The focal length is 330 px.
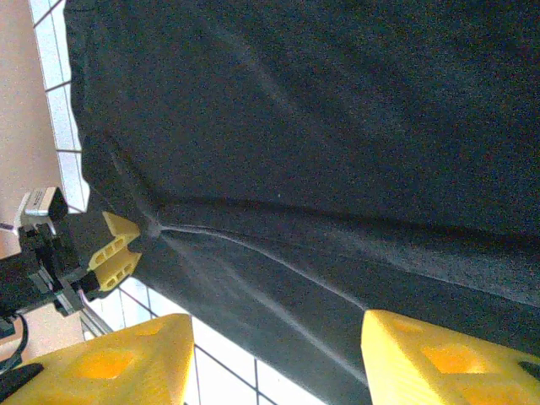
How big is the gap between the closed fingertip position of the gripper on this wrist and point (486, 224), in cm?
10.4

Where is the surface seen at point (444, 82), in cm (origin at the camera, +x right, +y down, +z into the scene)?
(7.4, -5.2, 14.0)

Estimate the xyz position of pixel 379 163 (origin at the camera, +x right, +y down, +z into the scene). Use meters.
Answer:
(0.055, -0.022, 0.168)

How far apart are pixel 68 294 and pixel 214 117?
0.21 m

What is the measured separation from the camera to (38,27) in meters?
0.53

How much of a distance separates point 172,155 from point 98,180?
0.652 ft

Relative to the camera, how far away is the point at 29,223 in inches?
13.47

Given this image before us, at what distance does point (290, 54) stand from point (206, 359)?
303mm

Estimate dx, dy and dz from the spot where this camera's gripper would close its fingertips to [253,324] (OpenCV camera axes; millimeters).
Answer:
(-15, 63, 181)

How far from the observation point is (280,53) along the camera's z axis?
19.7 centimetres

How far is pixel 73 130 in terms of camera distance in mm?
504

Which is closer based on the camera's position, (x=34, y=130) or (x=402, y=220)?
(x=402, y=220)

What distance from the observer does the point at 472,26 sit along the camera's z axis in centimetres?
13.0

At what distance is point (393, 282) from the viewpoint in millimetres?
175

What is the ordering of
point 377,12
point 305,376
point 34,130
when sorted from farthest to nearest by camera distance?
point 34,130 → point 305,376 → point 377,12

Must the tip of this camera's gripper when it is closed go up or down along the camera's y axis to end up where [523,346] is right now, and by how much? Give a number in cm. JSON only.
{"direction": "down", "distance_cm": 2.5}

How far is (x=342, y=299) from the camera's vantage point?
0.659 feet

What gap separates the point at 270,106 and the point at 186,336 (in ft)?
0.52

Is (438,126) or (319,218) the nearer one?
(438,126)

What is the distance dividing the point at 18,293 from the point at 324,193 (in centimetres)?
28.0

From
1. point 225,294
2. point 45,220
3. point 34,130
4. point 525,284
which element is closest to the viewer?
point 525,284

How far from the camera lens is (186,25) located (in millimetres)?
254

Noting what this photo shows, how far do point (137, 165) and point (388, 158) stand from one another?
28.2 centimetres

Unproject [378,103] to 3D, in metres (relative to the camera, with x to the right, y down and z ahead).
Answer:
(0.053, -0.050, 0.162)

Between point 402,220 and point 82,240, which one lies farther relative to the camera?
point 82,240

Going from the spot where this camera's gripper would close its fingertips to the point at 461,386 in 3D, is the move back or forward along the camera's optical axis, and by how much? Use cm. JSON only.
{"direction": "back", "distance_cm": 3.7}

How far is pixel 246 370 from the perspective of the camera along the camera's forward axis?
297 millimetres
